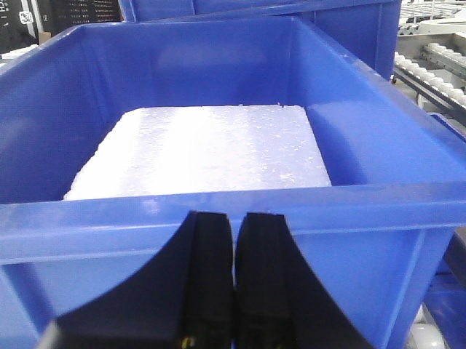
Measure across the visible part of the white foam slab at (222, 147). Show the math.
True span ≈ 24.9 cm
Opposite edges: (93, 155), (316, 142)
Span in the image = √((316 - 93)² + (155 - 142)²) = 223 px
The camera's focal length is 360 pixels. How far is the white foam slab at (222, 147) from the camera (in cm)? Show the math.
Distance from the camera = focal length · true span / span in the image = 360 · 24.9 / 223 = 40.2 cm
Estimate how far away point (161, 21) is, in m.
0.586
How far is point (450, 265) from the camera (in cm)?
35.8
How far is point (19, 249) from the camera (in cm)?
15.8
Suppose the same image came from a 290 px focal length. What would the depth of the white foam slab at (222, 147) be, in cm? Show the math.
Distance from the camera = focal length · true span / span in the image = 290 · 24.9 / 223 = 32.4 cm
